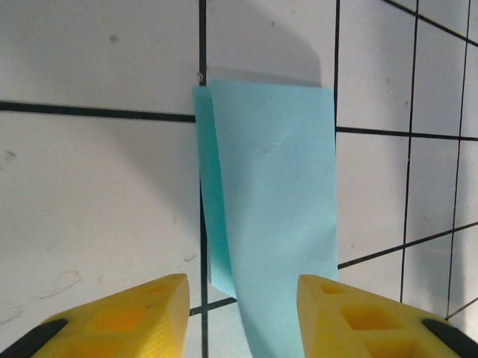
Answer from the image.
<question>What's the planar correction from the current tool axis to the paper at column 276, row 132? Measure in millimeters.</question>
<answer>right: 21 mm, up: 20 mm</answer>
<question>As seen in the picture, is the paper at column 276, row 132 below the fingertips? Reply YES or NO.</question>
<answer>NO</answer>
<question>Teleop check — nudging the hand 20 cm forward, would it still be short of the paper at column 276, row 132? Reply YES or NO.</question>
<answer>NO</answer>
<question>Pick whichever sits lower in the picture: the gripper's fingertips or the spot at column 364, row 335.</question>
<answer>the spot at column 364, row 335</answer>
